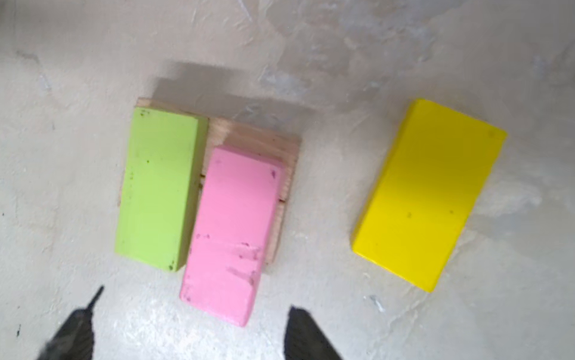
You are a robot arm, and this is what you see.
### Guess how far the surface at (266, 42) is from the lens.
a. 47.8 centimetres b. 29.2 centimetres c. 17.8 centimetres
c. 17.8 centimetres

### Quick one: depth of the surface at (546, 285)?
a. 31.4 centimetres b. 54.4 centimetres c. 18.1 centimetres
c. 18.1 centimetres

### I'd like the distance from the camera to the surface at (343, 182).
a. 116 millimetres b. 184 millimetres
b. 184 millimetres

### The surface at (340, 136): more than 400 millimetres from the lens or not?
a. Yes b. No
b. No

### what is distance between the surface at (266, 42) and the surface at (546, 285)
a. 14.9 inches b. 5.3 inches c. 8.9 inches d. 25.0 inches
b. 5.3 inches

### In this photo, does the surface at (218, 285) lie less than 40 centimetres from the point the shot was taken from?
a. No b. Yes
b. Yes

